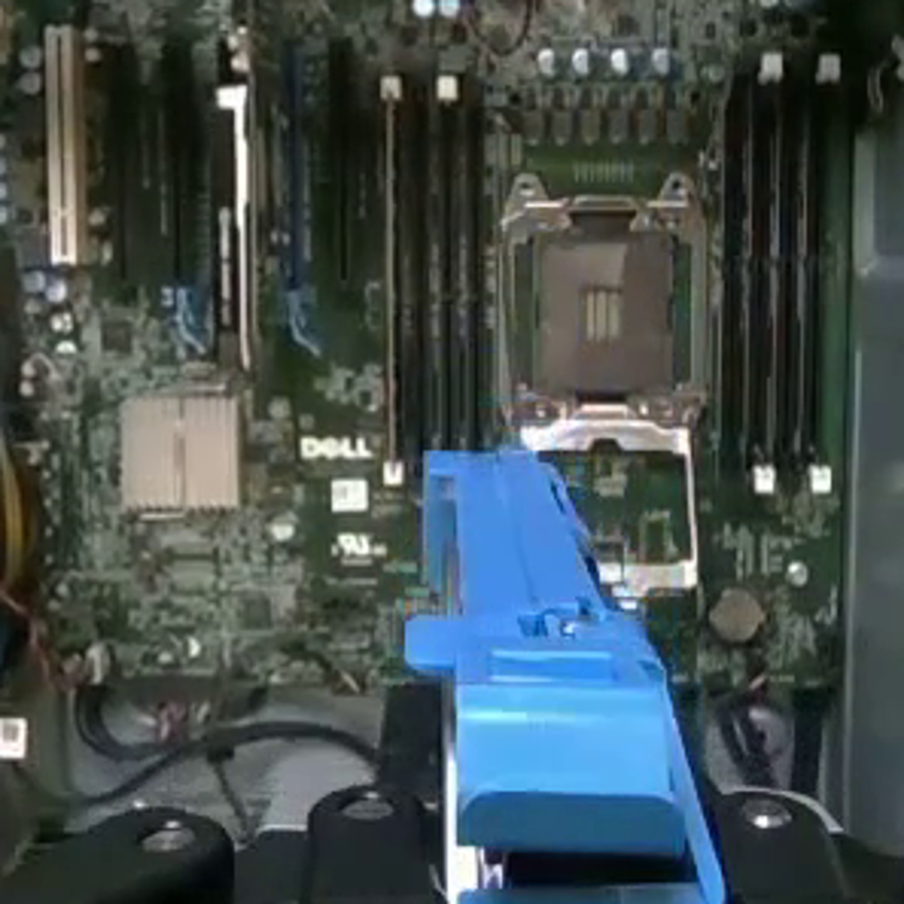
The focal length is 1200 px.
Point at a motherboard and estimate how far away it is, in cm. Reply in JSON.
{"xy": [351, 202], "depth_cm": 44.4}
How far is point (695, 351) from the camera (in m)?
0.448
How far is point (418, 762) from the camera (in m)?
0.117
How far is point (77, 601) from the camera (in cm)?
46.2
